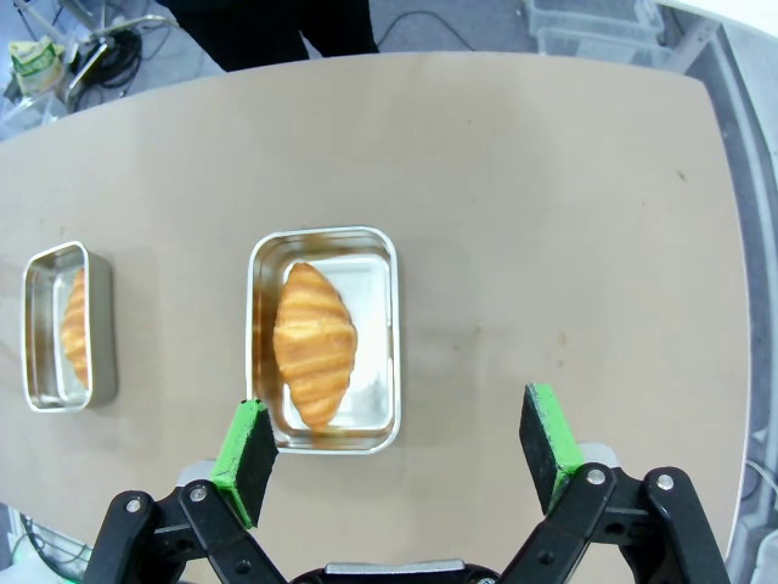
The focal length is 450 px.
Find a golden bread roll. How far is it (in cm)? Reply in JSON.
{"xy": [314, 333], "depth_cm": 35.7}
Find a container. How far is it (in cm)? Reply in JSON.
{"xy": [52, 386], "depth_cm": 42.8}
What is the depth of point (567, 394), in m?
0.372
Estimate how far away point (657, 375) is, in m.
0.362
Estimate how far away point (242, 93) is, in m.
0.455
